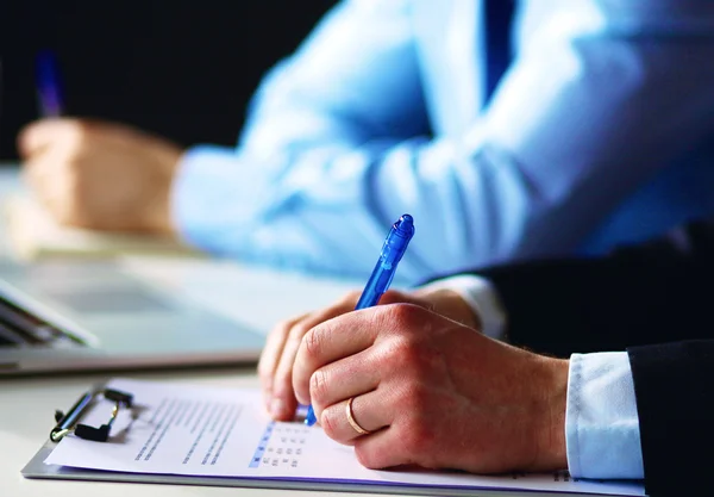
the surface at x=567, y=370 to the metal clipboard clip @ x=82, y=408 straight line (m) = 0.280
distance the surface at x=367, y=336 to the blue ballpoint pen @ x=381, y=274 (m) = 0.042
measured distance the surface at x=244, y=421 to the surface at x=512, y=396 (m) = 0.166
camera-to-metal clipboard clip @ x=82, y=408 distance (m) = 0.831
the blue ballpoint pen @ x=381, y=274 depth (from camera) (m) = 0.807
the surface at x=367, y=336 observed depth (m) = 0.784
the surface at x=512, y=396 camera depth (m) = 0.770
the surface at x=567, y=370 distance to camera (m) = 0.789
